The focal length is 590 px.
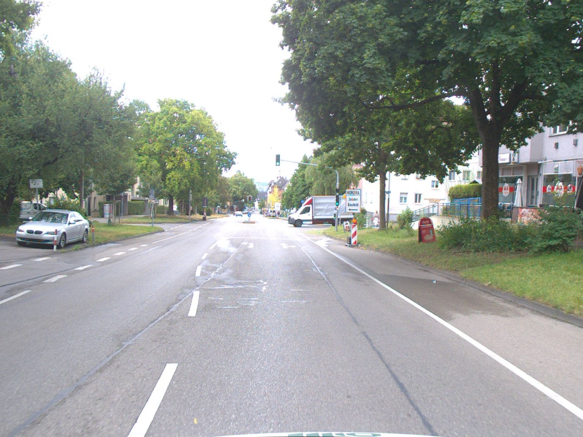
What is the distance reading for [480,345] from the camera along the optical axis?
23.7ft

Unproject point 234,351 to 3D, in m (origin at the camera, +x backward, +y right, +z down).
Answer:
(-6.84, -0.67, 1.47)

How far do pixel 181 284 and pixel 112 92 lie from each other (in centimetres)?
2020

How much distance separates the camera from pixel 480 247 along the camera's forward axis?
1798 centimetres

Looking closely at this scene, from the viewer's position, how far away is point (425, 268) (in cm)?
1823

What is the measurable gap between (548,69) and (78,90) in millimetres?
23452

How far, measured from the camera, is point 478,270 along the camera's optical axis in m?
14.6

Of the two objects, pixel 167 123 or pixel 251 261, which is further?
pixel 167 123

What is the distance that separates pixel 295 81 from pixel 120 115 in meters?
15.1

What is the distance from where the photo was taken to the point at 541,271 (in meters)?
12.9

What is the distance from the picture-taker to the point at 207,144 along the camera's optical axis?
69.7 metres

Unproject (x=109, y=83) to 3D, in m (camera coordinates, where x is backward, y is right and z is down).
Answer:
(-30.95, -9.52, -6.73)

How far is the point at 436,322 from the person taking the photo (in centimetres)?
876

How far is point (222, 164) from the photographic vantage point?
250 ft

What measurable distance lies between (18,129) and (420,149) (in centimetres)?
1898

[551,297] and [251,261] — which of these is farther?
[251,261]

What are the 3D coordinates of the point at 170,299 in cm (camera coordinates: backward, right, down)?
(-1102, -225, 144)

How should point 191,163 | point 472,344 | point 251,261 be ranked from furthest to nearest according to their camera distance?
point 191,163, point 251,261, point 472,344

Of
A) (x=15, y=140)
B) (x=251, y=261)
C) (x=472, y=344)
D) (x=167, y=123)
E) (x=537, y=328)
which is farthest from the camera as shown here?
(x=167, y=123)

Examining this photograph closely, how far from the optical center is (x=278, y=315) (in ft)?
30.7

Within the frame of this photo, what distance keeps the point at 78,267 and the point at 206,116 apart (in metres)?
60.8

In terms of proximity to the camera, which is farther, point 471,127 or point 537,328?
point 471,127

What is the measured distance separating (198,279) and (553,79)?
10131 millimetres
